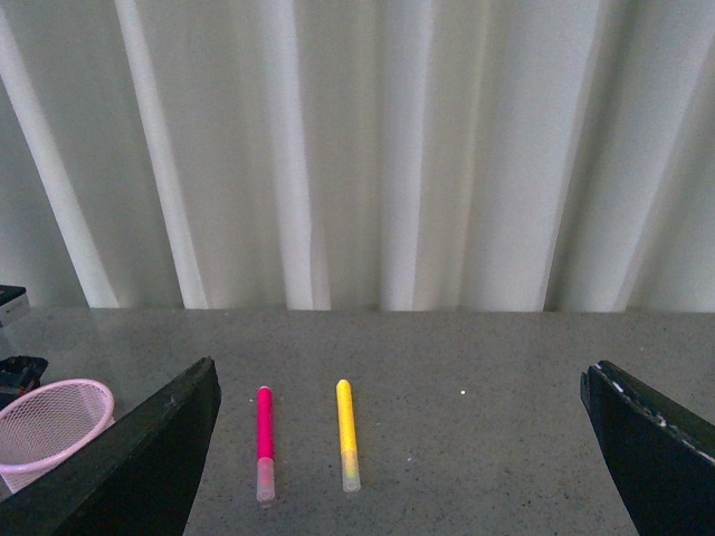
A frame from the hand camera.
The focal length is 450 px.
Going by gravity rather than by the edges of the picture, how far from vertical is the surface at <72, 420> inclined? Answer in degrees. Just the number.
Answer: 26
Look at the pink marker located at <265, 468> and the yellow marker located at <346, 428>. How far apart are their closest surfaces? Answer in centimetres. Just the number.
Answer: 6.1
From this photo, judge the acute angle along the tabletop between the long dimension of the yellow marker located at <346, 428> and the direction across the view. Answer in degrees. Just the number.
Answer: 85
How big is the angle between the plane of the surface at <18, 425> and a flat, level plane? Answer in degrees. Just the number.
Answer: 77
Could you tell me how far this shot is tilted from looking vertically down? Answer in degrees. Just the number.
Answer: 63
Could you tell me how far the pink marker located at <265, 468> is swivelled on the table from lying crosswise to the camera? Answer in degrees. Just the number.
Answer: 79
